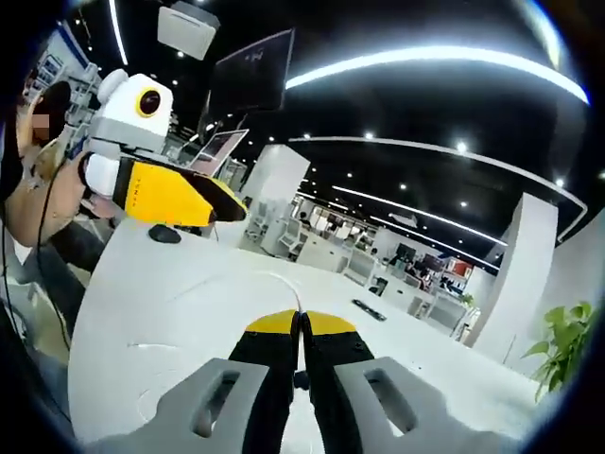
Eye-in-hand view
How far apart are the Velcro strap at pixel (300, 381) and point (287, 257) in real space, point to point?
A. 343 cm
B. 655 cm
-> A. 343 cm
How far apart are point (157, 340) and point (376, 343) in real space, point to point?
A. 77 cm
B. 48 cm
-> B. 48 cm
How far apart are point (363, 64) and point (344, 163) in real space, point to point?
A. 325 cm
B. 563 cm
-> A. 325 cm
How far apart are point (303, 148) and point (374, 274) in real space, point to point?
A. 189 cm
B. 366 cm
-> B. 366 cm
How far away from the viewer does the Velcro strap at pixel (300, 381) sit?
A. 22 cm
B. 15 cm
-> A. 22 cm
